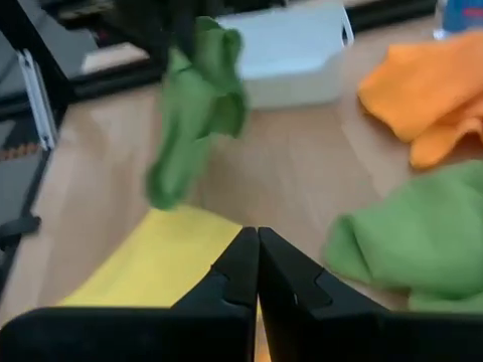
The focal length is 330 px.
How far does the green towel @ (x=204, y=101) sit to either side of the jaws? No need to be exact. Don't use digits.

left three centimetres

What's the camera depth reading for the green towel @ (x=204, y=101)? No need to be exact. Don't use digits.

twenty-six centimetres

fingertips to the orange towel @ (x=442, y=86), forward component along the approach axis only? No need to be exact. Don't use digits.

twenty-seven centimetres

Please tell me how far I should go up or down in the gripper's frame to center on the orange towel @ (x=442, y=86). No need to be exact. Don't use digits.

up three centimetres

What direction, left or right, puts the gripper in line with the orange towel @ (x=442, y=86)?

right

